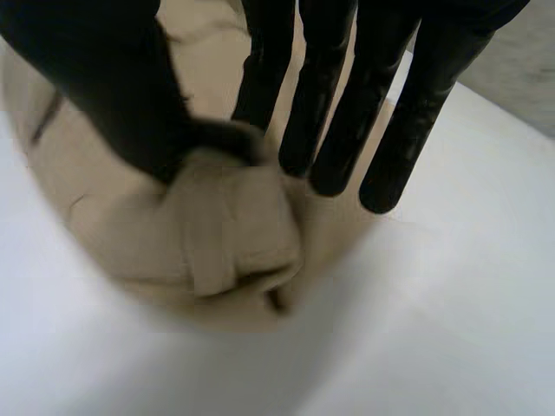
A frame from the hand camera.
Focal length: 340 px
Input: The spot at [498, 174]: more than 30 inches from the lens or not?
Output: No.
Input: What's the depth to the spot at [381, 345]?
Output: Looks like 0.184 metres.
